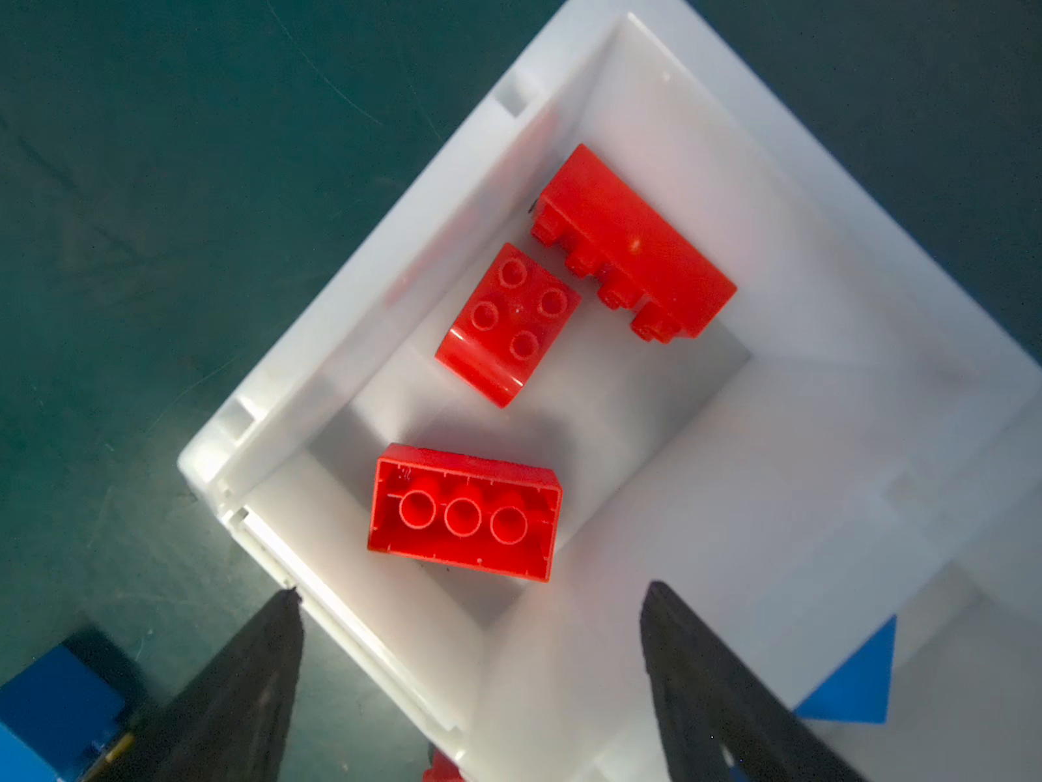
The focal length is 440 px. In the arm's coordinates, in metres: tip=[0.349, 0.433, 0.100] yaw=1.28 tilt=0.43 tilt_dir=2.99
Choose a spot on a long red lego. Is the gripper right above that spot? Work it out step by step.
Long red lego: at (465, 511)
Where the gripper would land: (465, 517)
Error right in the picture ≈ -0.001 m
Error up in the picture ≈ 0.001 m
Picture right, in the arm's axes = (cos(yaw), sin(yaw)) = (cos(1.28), sin(1.28)) = (0.287, 0.958)
Picture up, in the arm's axes = (-sin(yaw), cos(yaw)) = (-0.958, 0.287)
Move = error right × picture right + error up × picture up = -0.001 × (0.287, 0.958) + 0.001 × (-0.958, 0.287) = (-0.001, -0.001) m
New position = tip + move = (0.349, 0.433) + (-0.001, -0.001) = (0.348, 0.432) m
Distance to move = √((-0.001)² + (-0.001)²) = 0.001 m
Lined up (within 0.02 m)? 0.001 < 0.02, so yes
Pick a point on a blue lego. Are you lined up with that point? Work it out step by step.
Blue lego: at (39, 731)
Where the gripper would land: (465, 517)
Error right in the picture ≈ -0.163 m
Error up in the picture ≈ -0.082 m
Picture right, in the arm's axes = (cos(yaw), sin(yaw)) = (cos(1.28), sin(1.28)) = (0.287, 0.958)
Picture up, in the arm's axes = (-sin(yaw), cos(yaw)) = (-0.958, 0.287)
Move = error right × picture right + error up × picture up = -0.163 × (0.287, 0.958) + (-0.082) × (-0.958, 0.287) = (0.032, -0.180) m
New position = tip + move = (0.349, 0.433) + (0.032, -0.180) = (0.381, 0.253) m
Distance to move = √(0.032² + (-0.180)²) = 0.183 m
Lined up (within 0.02 m)? 0.183 ≥ 0.02, so no
